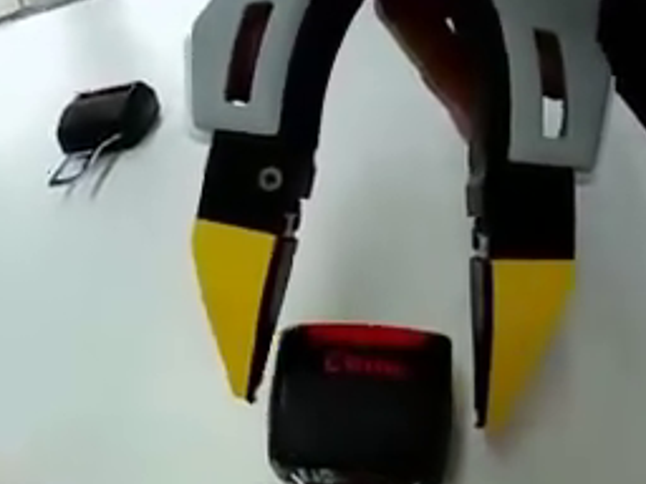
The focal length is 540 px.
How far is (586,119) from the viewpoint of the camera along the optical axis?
118mm

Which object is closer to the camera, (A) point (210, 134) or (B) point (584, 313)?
(A) point (210, 134)

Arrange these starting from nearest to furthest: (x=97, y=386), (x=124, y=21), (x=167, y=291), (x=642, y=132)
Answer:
1. (x=97, y=386)
2. (x=167, y=291)
3. (x=642, y=132)
4. (x=124, y=21)

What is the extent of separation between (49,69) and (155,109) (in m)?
0.20

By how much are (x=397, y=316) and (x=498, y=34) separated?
3.99 inches

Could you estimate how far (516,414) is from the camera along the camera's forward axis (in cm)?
15.1

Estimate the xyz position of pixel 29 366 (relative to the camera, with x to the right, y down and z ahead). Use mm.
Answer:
(-111, 40, 177)

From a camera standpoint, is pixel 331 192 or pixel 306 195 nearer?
pixel 306 195

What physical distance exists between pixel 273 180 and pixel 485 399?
0.253ft

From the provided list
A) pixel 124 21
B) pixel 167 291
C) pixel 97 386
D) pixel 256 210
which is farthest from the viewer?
pixel 124 21

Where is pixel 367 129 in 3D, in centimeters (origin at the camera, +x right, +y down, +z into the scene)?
(2.2, -5.9, 27.1)

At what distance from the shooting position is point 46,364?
177mm

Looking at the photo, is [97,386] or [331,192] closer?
[97,386]

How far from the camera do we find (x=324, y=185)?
0.777 ft

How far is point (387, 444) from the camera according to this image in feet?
0.42

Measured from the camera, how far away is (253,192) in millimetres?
128

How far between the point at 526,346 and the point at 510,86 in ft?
0.21

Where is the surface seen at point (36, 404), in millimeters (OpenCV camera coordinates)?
(-103, 51, 164)

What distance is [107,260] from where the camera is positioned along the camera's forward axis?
213 mm

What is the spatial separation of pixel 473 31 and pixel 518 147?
1.35 inches

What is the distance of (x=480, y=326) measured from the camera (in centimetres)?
12.8

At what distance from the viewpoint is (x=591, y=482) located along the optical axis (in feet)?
0.44

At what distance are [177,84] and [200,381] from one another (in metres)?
0.23
